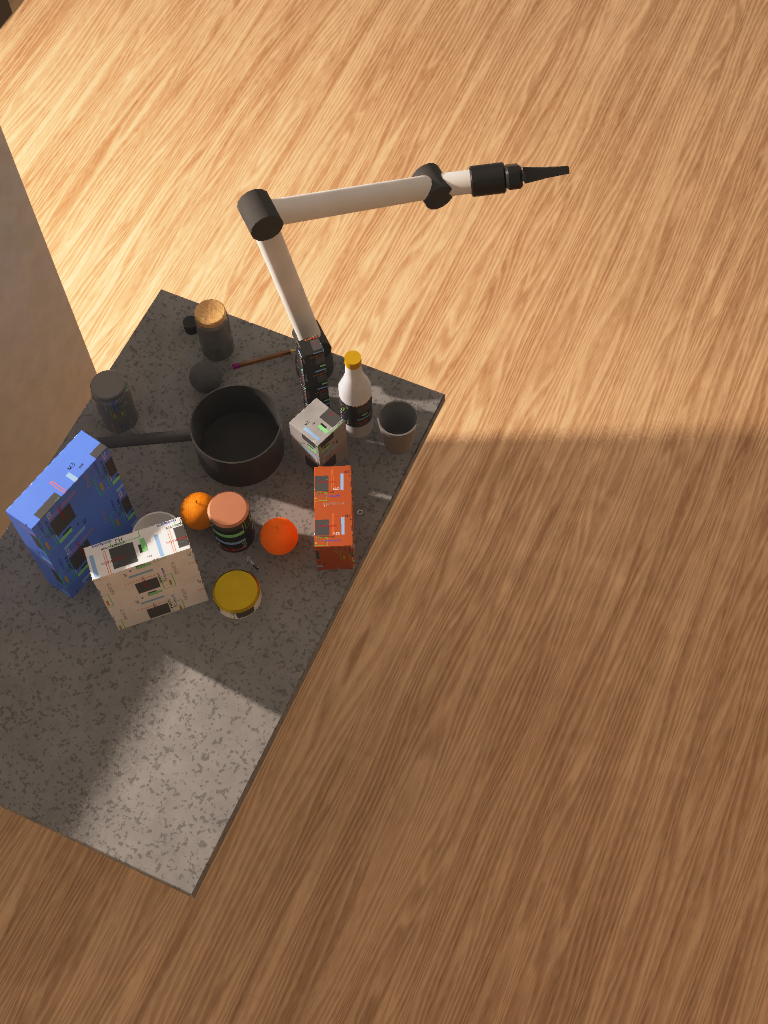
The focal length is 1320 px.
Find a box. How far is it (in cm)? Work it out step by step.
Location: (72, 511)
Opposite edges: (35, 558), (117, 471)
Size in the image = √((117 - 35)² + (558 - 471)²) = 120 px
Real size ≈ 20.4 cm
Depth = focal length · real size / size in the image = 1320 · 20.4 / 120 = 224.4 cm
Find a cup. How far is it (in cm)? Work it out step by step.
Location: (397, 425)
Opposite edges: (393, 401), (406, 451)
Size in the image = √((406 - 393)² + (451 - 401)²) = 52 px
Real size ≈ 9.5 cm
Depth = focal length · real size / size in the image = 1320 · 9.5 / 52 = 241.2 cm
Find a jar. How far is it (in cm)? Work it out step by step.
Location: (214, 330)
Opposite edges: (198, 333), (229, 326)
Size in the image = √((229 - 198)² + (333 - 326)²) = 32 px
Real size ≈ 6.1 cm
Depth = focal length · real size / size in the image = 1320 · 6.1 / 32 = 251.6 cm
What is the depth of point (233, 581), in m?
2.356
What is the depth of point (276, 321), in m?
3.712
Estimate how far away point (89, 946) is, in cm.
295.2
